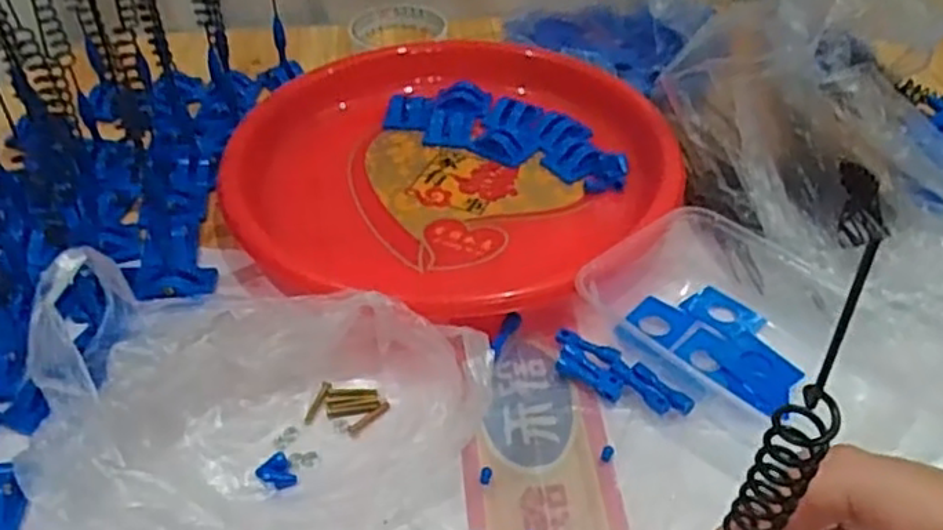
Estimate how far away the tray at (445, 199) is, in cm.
55.5
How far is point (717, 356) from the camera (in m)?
0.453
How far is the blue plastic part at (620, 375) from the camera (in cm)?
43.8
